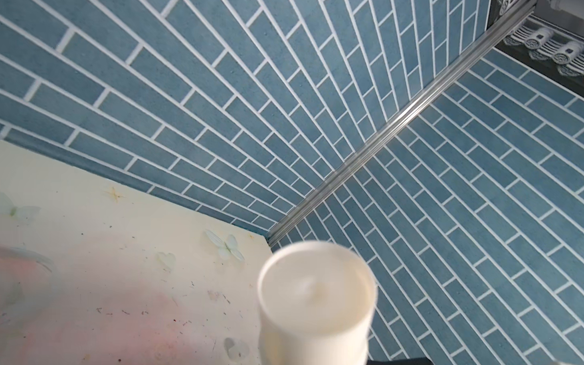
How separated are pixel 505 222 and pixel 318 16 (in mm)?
581

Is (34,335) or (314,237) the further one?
(314,237)

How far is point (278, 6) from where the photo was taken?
48.2cm

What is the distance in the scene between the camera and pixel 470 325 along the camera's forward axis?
553 mm

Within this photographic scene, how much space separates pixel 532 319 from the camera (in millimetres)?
504

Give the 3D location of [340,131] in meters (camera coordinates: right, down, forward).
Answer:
(0.132, -0.122, 0.745)

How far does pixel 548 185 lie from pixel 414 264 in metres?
0.336

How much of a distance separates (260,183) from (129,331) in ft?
1.473

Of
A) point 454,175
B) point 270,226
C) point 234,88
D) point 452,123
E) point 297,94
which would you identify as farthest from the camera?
point 270,226

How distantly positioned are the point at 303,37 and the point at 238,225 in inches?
19.26

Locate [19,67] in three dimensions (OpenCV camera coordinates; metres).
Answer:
(-0.342, -0.133, 0.385)

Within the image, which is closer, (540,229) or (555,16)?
(540,229)

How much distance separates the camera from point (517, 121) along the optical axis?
66.1cm

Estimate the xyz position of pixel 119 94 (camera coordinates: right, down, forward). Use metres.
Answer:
(-0.263, -0.122, 0.454)

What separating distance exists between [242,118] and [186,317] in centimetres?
36.6

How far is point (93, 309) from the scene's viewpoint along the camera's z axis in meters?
0.318

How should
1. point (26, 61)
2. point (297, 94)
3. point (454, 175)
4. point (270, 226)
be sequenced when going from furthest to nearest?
point (270, 226) → point (454, 175) → point (297, 94) → point (26, 61)

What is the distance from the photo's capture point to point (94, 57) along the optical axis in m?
0.413

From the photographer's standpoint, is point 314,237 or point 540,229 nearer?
point 540,229

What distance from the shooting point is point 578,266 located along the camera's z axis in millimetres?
502

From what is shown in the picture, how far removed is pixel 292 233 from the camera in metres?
0.882

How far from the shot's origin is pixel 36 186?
1.258 ft

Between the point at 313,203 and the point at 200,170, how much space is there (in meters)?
0.377
